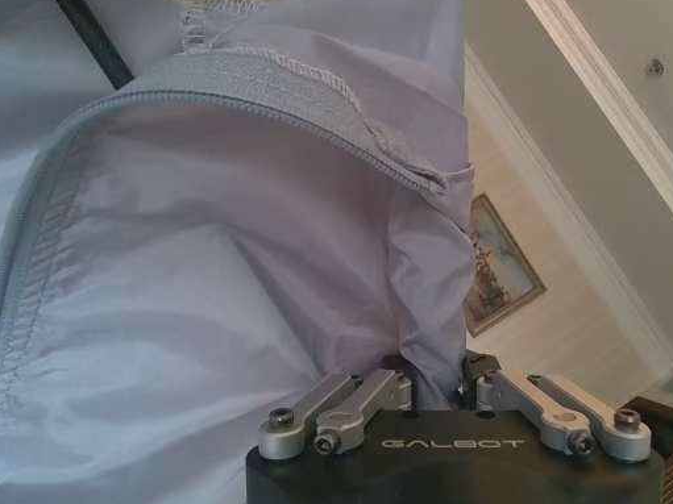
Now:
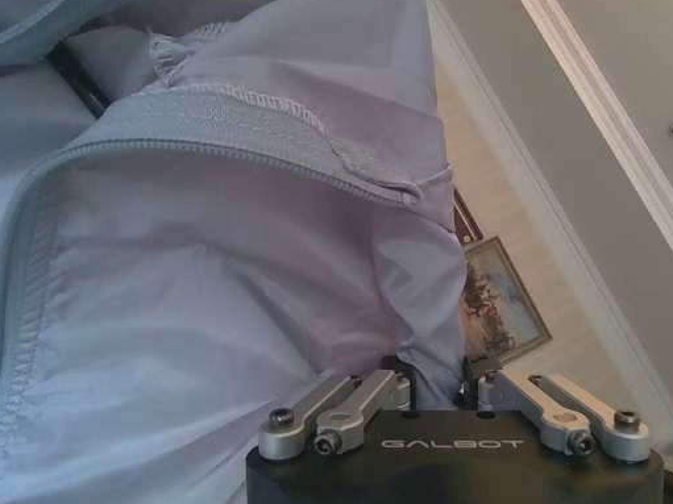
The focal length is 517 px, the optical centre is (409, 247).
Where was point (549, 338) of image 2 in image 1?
[544, 290]
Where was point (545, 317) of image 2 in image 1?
[538, 270]
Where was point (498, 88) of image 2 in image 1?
[473, 42]
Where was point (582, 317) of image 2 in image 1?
[575, 266]
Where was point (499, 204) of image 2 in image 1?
[484, 161]
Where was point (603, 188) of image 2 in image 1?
[586, 135]
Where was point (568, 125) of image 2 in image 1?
[546, 74]
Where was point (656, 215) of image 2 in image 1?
[640, 157]
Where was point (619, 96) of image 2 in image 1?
[596, 39]
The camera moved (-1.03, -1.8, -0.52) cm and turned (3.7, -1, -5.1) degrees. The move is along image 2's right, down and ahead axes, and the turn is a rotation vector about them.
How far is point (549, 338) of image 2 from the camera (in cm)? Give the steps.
Match in image 1: (544, 290)
Lens distortion: small
With the camera's turn undone = (544, 290) rotated by (-3.7, 1, 5.1) degrees = (549, 337)
Disparity in y = 337 - 338 = -1 px, too small to triangulate
Depth by eye ≈ 359.3 cm
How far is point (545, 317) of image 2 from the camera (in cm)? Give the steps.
Match in image 1: (538, 270)
Lens distortion: small
With the camera's turn undone = (538, 270) rotated by (-3.7, 1, 5.1) degrees = (544, 316)
Disparity in x = 544 - 545 = -1 px, too small to triangulate
Depth by eye ≈ 362.1 cm
